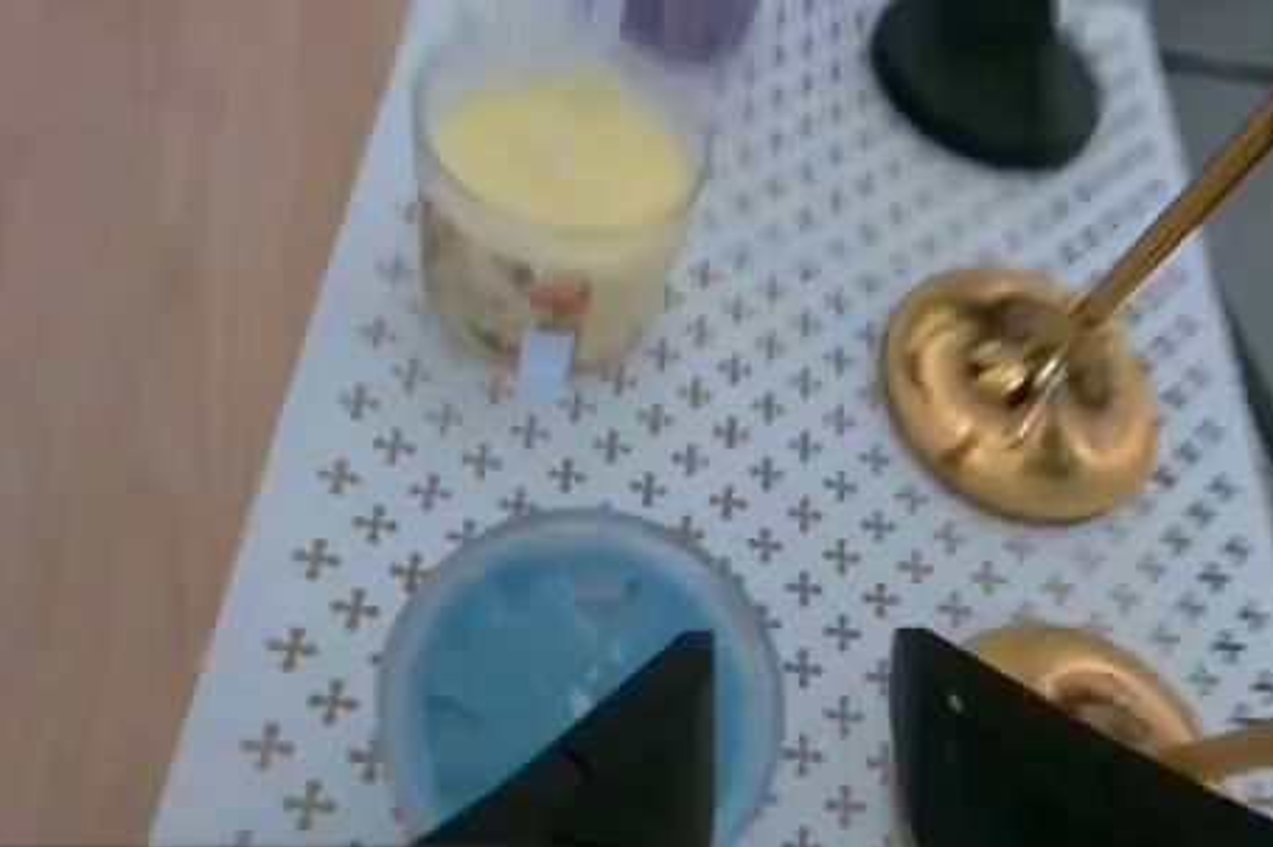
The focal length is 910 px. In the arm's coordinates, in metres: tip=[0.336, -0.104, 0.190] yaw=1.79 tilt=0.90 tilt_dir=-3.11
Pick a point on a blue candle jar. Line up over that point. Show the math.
Blue candle jar: at (562, 674)
Where the gripper would land: (772, 696)
Offset right in the picture ≈ -0.027 m
Offset up in the picture ≈ 0.001 m
Picture right, in the arm's axes = (cos(yaw), sin(yaw)) = (cos(1.79), sin(1.79)) = (-0.217, 0.976)
Picture up, in the arm's axes = (-sin(yaw), cos(yaw)) = (-0.976, -0.217)
Move = offset right × picture right + offset up × picture up = -0.027 × (-0.217, 0.976) + 0.001 × (-0.976, -0.217) = (0.005, -0.027) m
Target = tip + move = (0.336, -0.104) + (0.005, -0.027) = (0.341, -0.131) m
Distance to move = √(0.005² + (-0.027)²) = 0.027 m
Lined up to begin with (within 0.02 m)? 0.027 ≥ 0.02, so no
